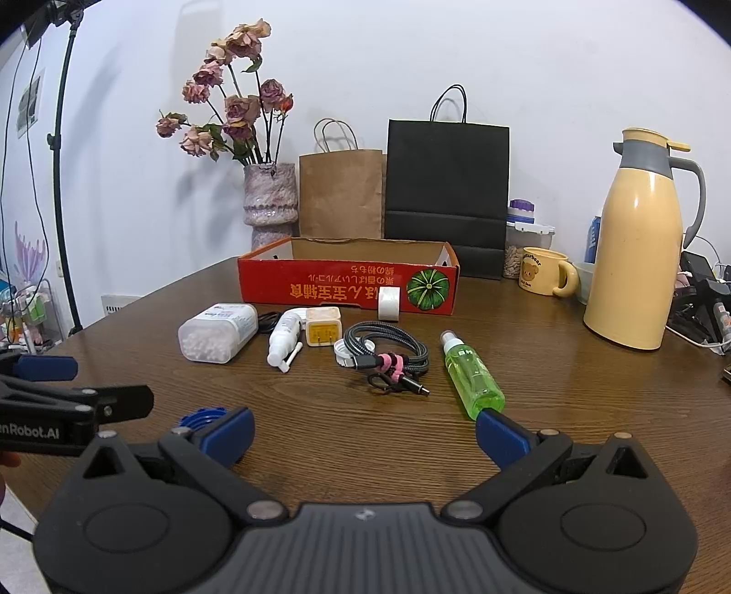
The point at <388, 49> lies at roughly 24.4 in from the camera.
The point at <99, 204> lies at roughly 37.5 in from the camera.
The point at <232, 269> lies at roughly 29.0 in from the camera.
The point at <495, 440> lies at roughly 4.6 in from the camera.
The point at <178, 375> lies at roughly 12.5 in from the camera.
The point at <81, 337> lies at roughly 15.5 in from the camera.
